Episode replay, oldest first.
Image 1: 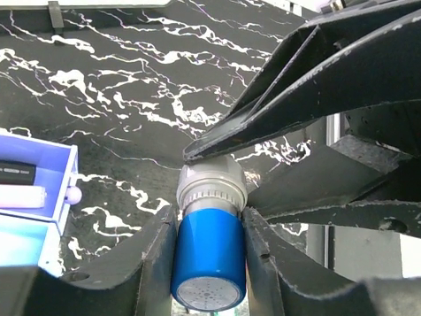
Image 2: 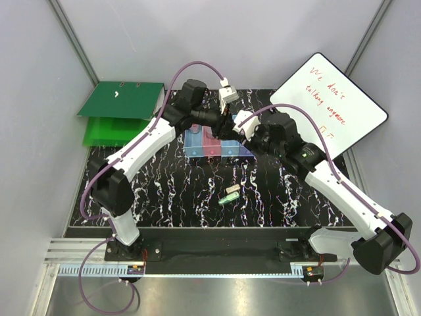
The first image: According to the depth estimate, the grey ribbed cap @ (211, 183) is 0.15 meters from the camera.
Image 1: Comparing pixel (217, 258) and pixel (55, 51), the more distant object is pixel (55, 51).
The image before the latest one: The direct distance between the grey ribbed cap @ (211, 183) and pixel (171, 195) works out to 0.28 meters.
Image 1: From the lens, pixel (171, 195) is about 0.42 meters away.
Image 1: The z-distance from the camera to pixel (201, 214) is 0.13 meters.
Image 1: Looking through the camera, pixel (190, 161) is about 0.16 meters away.
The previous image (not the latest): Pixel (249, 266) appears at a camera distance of 0.12 meters.
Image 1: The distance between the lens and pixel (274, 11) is 0.60 meters.
